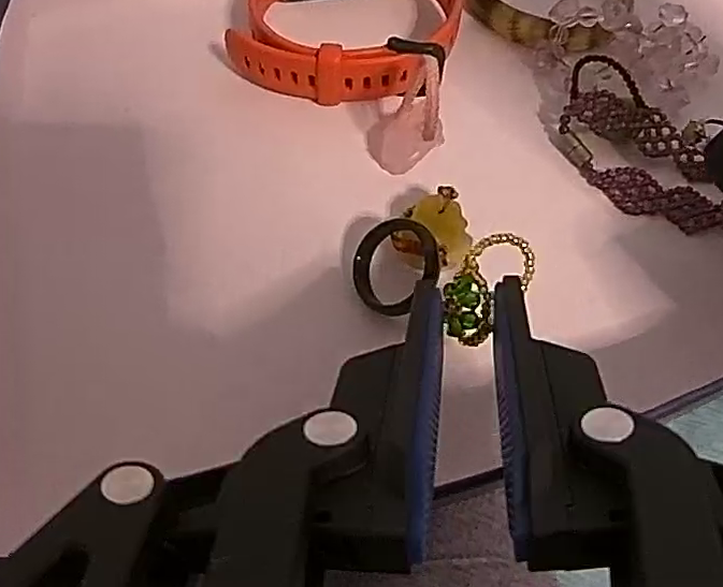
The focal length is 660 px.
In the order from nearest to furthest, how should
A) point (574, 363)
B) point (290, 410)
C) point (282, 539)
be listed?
point (282, 539), point (574, 363), point (290, 410)

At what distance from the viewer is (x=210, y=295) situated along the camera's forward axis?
15.4cm

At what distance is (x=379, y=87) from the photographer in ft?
0.575

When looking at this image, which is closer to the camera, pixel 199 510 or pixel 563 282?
pixel 199 510

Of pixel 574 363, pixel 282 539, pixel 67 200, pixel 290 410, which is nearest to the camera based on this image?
pixel 282 539

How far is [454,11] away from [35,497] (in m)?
0.170

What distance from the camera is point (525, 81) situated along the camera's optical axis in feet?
0.614

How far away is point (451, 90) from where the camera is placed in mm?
184

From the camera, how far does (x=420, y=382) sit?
9.6 cm

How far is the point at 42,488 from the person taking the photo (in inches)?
5.11

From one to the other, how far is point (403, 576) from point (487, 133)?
0.388 feet

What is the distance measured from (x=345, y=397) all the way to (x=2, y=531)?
0.276 feet

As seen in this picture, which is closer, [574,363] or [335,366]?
[574,363]

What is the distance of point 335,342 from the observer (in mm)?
150

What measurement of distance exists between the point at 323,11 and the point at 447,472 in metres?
0.145

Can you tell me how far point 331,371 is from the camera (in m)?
0.147

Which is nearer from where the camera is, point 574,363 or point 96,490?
point 96,490

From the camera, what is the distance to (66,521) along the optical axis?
0.072 m

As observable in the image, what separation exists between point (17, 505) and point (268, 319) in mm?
74

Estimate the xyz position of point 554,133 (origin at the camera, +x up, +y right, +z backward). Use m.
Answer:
(0.045, 0.055, -0.178)

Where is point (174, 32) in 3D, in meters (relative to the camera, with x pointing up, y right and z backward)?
(0.079, -0.062, -0.193)

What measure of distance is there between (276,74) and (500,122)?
0.065 m

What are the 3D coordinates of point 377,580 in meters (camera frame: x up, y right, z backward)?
(-0.060, 0.001, -0.128)
